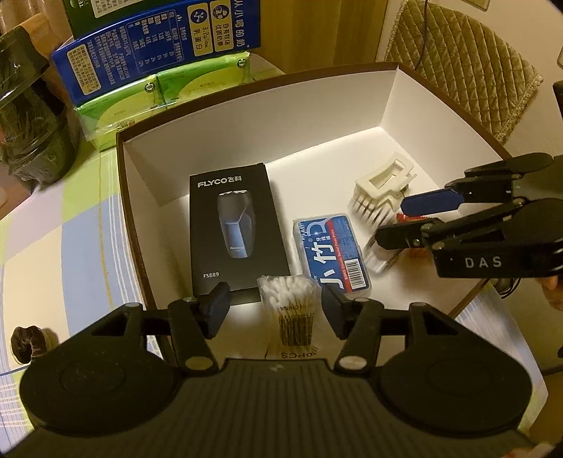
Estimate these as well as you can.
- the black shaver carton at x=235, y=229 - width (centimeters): 8
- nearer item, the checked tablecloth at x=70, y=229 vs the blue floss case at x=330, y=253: blue floss case
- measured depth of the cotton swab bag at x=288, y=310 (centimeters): 18
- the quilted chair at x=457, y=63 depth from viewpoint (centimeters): 44
